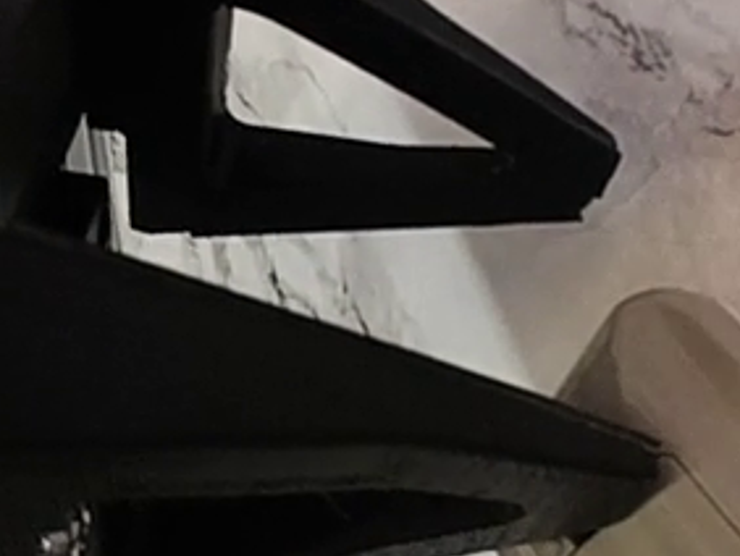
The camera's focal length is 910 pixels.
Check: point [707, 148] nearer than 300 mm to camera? yes
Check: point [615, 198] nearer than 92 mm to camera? no
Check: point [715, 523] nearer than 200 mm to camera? yes
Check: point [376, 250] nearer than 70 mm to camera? no
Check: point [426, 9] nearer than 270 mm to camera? yes
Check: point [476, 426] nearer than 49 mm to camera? no
